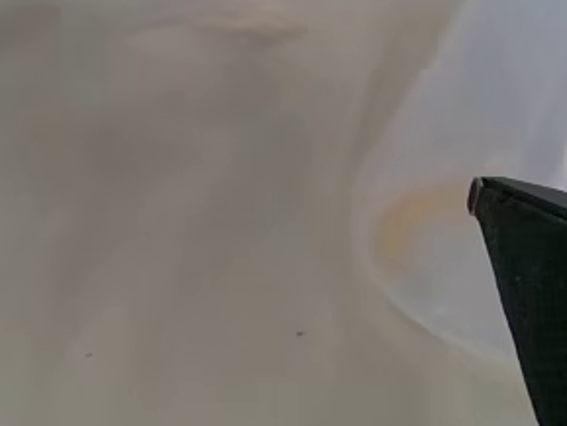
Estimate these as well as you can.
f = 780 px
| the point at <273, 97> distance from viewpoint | 29.2 cm |
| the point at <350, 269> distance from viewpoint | 22.9 cm |
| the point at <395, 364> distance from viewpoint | 20.6 cm |
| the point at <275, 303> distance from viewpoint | 21.7 cm |
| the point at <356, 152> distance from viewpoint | 26.8 cm |
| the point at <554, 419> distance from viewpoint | 8.8 cm |
